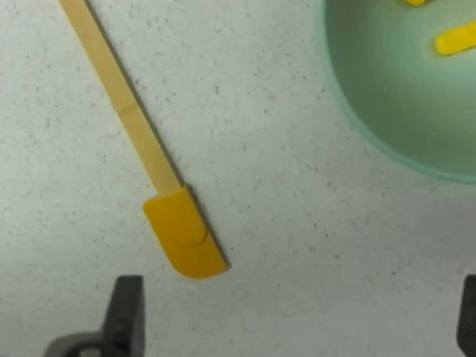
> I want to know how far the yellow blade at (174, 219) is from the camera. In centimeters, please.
40.0
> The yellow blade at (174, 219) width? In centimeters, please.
3.4
